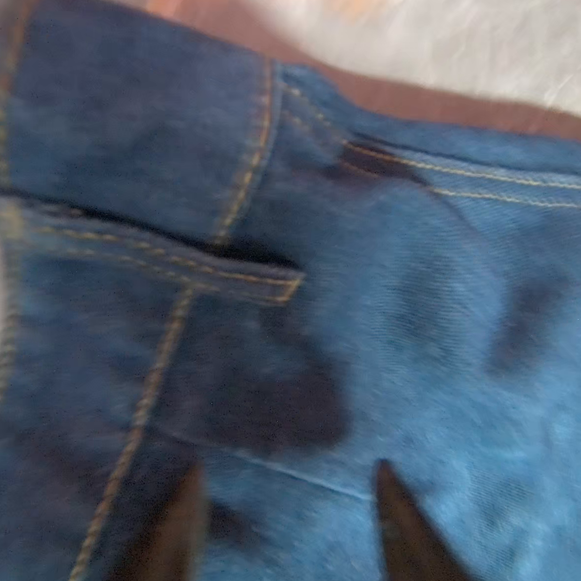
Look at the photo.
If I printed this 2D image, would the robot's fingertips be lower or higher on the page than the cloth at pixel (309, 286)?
Lower.
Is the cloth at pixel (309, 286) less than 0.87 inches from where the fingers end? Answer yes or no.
No.
